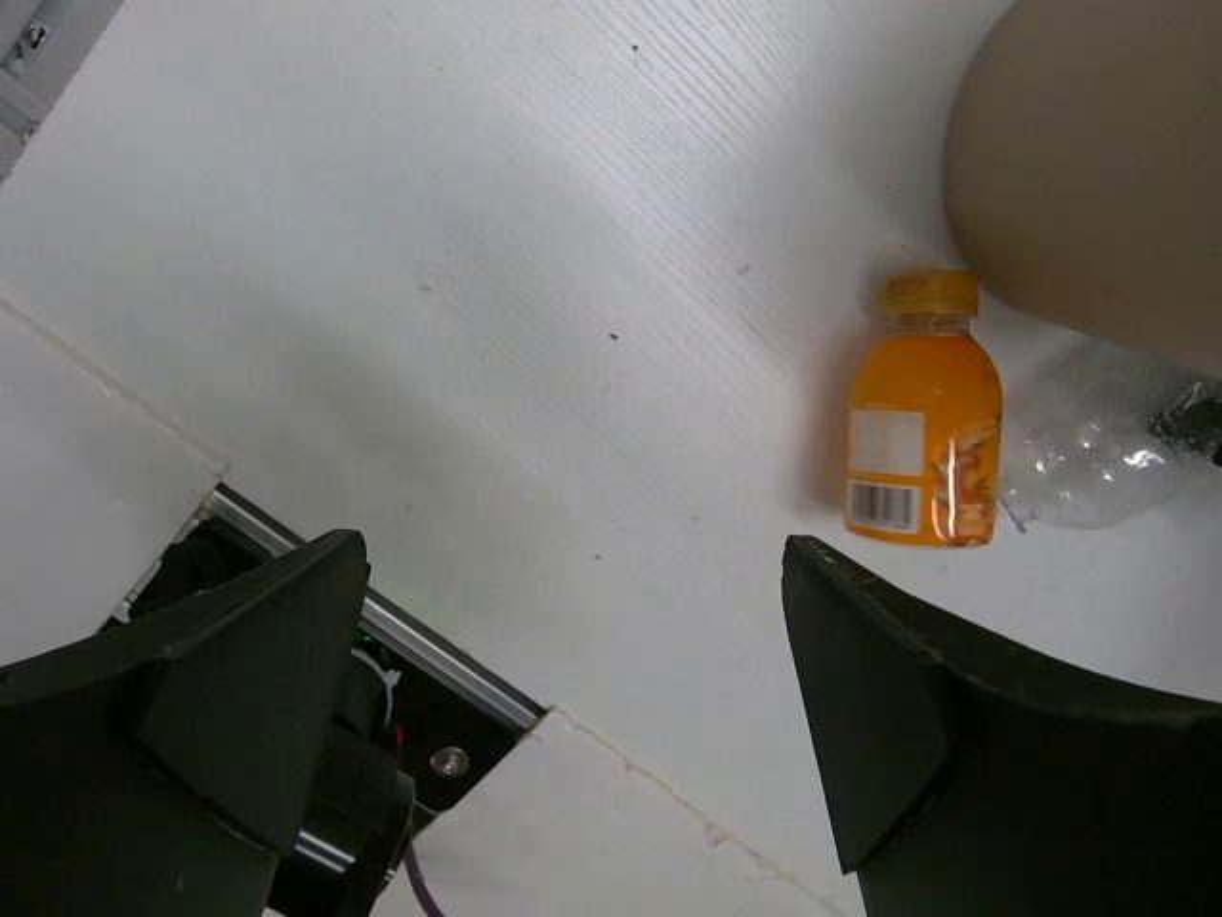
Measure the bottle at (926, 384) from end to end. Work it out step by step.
True size ≈ 11.7 cm
Edges: (918, 543), (933, 272)
Size in pixels = √((933 − 918)² + (543 − 272)²) = 271 px
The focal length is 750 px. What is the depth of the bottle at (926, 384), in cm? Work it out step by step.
Depth = focal length × true size / size in pixels = 750 × 11.7 / 271 = 32.4 cm
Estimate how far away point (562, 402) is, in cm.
35.5
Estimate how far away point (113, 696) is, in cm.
7.4
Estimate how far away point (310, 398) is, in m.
0.345
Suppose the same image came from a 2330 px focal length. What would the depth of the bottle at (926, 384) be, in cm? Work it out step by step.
Depth = focal length × true size / size in pixels = 2330 × 11.7 / 271 = 100.6 cm
